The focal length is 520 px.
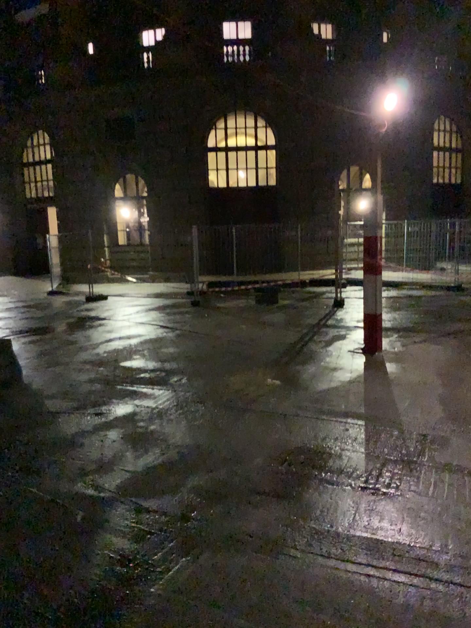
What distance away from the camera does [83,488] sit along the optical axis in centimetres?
312

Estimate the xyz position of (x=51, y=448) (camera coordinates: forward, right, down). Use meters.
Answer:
(3.74, -1.31, 1.01)

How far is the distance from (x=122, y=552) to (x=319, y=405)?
8.27ft

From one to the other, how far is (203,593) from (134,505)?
862mm

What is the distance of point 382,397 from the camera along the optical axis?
188 inches

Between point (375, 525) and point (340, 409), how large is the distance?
1.84 meters

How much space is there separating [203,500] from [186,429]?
118 centimetres

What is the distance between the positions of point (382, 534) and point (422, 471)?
33.0 inches

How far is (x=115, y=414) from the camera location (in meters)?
4.46

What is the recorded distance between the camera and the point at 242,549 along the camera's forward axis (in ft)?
8.13

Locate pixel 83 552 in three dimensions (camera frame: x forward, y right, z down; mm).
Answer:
(2457, -710, 1150)

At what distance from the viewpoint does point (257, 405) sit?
466 centimetres

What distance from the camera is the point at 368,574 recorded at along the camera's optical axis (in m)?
2.27

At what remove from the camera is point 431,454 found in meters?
3.53

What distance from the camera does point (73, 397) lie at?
4941 mm

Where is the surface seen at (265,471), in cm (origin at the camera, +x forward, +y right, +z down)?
(333, 19, 104)

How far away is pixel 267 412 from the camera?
14.7 feet
